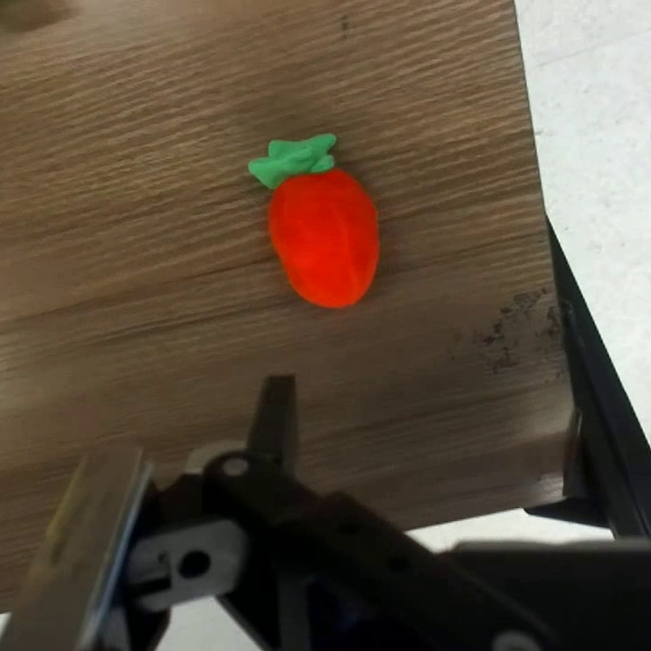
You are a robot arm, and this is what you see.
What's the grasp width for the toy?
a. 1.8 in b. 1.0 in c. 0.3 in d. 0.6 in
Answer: a. 1.8 in
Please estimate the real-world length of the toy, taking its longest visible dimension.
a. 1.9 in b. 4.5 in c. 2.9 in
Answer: c. 2.9 in
